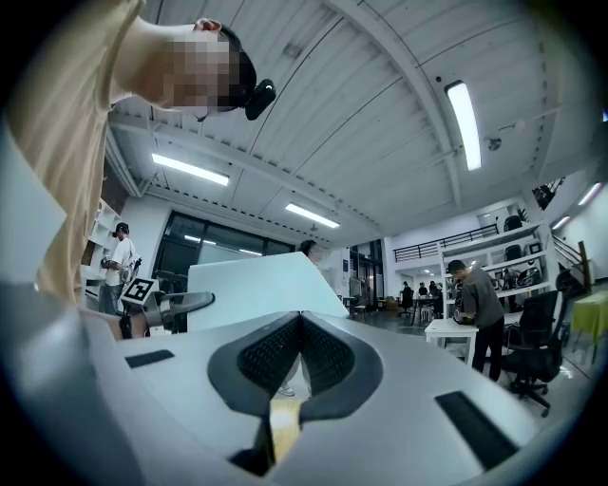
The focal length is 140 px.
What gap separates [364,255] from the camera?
19.657ft

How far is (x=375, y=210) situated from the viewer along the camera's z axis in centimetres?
300.8

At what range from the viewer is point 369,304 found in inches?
221.34

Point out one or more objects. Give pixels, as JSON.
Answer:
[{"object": "folder", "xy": [256, 284]}]

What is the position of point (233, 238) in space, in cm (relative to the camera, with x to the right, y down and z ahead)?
(-201.7, -3.1, 402.6)

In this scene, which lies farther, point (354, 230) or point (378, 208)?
point (354, 230)

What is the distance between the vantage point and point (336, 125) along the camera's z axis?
142.8 centimetres

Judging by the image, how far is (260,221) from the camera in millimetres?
4103

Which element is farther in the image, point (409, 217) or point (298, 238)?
point (298, 238)

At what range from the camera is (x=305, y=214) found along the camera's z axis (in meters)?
2.69

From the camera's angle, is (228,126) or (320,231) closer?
(228,126)

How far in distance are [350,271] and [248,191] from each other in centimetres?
473.6

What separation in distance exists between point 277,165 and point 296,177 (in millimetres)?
382

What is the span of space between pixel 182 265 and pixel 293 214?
3221 mm

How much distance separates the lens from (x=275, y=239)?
4.63 metres

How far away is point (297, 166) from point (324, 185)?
619mm

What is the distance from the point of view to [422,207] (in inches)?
102.94

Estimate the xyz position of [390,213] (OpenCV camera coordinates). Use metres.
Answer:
(2.098, -0.627, 3.030)
